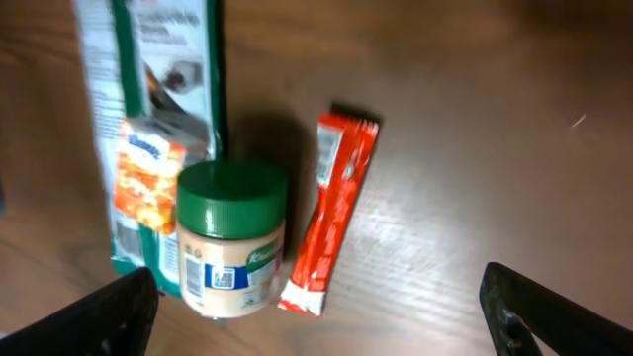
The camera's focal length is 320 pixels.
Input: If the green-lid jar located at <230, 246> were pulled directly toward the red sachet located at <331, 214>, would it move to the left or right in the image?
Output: Right
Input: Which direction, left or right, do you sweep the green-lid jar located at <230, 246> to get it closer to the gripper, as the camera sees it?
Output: Right
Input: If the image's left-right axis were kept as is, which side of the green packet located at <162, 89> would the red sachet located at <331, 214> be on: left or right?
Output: Right
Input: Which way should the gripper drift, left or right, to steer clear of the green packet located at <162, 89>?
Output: Right
